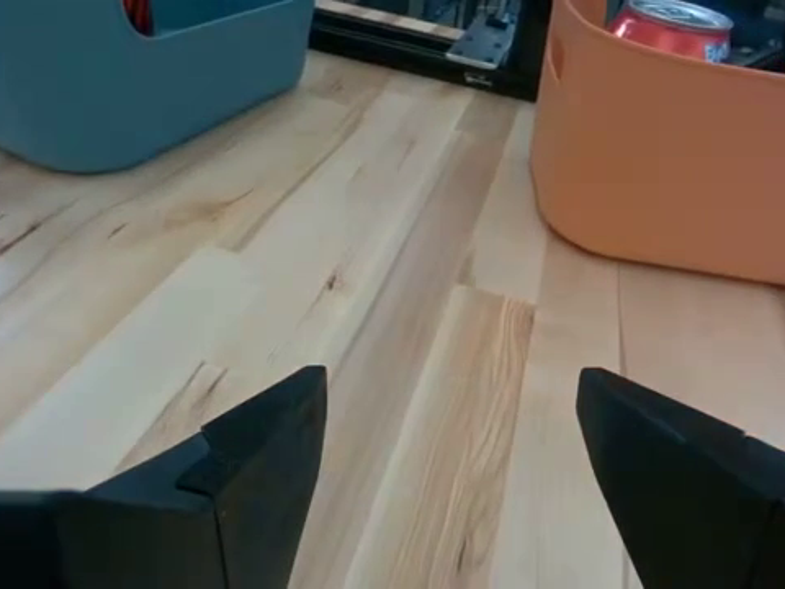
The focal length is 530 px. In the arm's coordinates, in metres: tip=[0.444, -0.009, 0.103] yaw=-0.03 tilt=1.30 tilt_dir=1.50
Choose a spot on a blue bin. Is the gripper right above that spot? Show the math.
Blue bin: at (35, 72)
Spot straight below the gripper: below the picture
Gap right in the picture ≈ -0.194 m
Gap up in the picture ≈ 0.199 m
Picture right, in the arm's axes = (cos(yaw), sin(yaw)) = (cos(-0.03), sin(-0.03)) = (1.000, -0.030)
Picture up, in the arm's axes = (-sin(yaw), cos(yaw)) = (0.030, 1.000)
Move = gap right × picture right + gap up × picture up = -0.194 × (1.000, -0.030) + 0.199 × (0.030, 1.000) = (-0.188, 0.205) m
Target = tip + move = (0.444, -0.009) + (-0.188, 0.205) = (0.256, 0.196) m
Distance to move = √((-0.188)² + 0.205²) = 0.278 m
Lined up (within 0.02 m)? 0.278 ≥ 0.02, so no
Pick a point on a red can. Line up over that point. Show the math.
Red can: at (671, 25)
Spot straight below the gripper: below the picture
Gap right in the picture ≈ 0.113 m
Gap up in the picture ≈ 0.208 m
Picture right, in the arm's axes = (cos(yaw), sin(yaw)) = (cos(-0.03), sin(-0.03)) = (1.000, -0.030)
Picture up, in the arm's axes = (-sin(yaw), cos(yaw)) = (0.030, 1.000)
Move = gap right × picture right + gap up × picture up = 0.113 × (1.000, -0.030) + 0.208 × (0.030, 1.000) = (0.119, 0.205) m
Target = tip + move = (0.444, -0.009) + (0.119, 0.205) = (0.563, 0.196) m
Distance to move = √(0.119² + 0.205²) = 0.237 m
Already lined up (within 0.02 m)? 0.237 ≥ 0.02, so no
